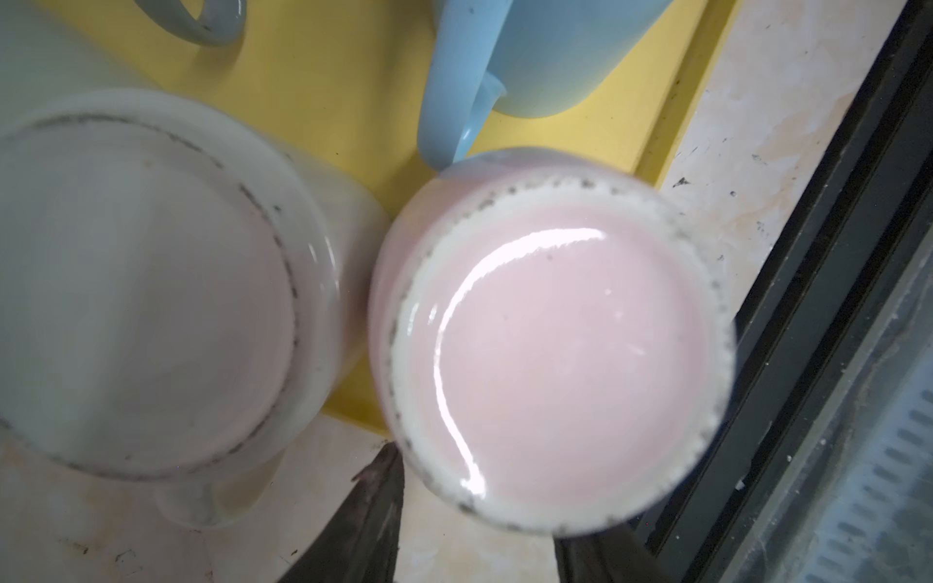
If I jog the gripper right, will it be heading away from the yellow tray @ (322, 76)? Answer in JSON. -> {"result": true}
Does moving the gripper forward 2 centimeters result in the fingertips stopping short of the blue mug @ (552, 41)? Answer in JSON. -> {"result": true}
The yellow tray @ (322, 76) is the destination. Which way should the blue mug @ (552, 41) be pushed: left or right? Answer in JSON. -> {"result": "left"}
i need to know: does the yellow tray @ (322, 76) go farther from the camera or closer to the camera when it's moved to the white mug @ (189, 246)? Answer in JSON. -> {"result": "closer"}
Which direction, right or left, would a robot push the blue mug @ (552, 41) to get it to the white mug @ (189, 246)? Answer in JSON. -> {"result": "left"}
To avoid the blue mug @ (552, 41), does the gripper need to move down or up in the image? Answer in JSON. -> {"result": "down"}
